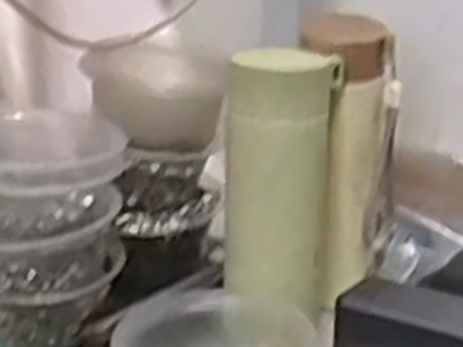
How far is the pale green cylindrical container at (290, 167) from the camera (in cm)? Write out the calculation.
Endpoints: (286, 48), (265, 299)
Real size ≈ 16.2 cm
Size in pixels = √((286 - 265)² + (299 - 48)²) = 252 px
Focal length ≈ 990 px
Depth = focal length × real size / size in pixels = 990 × 16.2 / 252 = 63.6 cm
